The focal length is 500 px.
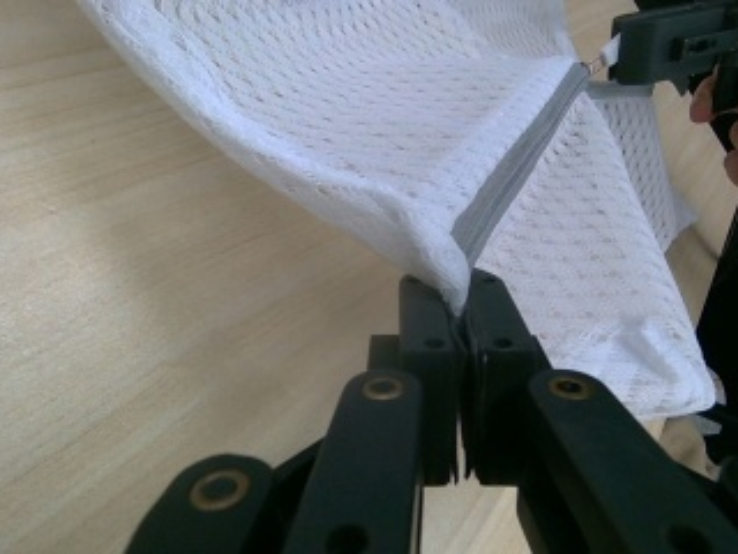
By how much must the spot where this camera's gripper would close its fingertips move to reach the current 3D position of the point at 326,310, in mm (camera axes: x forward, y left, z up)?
(37, 29, -2)

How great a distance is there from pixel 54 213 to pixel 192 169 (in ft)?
0.12

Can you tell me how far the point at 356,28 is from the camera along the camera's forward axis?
0.18m

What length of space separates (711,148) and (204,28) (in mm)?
474

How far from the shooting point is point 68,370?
10.8cm

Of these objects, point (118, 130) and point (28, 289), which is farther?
point (118, 130)

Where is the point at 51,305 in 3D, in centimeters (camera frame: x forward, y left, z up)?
(11.1, 6.8, -0.6)

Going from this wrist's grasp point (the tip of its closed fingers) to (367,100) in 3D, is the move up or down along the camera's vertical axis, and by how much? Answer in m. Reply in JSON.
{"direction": "up", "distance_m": 0.068}

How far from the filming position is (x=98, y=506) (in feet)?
0.34

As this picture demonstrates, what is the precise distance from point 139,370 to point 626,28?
200 millimetres

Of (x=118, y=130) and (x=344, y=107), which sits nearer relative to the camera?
(x=118, y=130)

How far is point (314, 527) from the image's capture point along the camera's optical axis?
4.9 centimetres

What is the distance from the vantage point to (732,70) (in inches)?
8.17

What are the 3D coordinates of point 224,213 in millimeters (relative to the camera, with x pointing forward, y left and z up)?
(141, 39, 18)

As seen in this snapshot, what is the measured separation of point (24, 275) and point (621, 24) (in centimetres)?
20.9

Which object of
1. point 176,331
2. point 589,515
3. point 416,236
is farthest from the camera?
point 176,331

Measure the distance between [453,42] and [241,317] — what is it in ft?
0.54

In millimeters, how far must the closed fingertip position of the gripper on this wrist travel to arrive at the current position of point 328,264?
52

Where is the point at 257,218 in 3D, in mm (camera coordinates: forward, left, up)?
(146, 32, 17)

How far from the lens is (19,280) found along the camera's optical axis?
0.357 ft

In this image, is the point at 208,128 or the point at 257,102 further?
the point at 257,102

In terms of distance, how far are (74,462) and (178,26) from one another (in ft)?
0.37

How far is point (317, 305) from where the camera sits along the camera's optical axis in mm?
148

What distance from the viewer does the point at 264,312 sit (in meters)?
0.14

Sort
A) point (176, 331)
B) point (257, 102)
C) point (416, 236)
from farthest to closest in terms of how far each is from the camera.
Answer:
point (257, 102)
point (176, 331)
point (416, 236)

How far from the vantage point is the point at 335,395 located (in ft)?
0.47

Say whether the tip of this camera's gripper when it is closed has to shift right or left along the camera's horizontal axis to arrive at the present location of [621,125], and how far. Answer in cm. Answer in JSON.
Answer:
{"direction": "right", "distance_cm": 9.9}
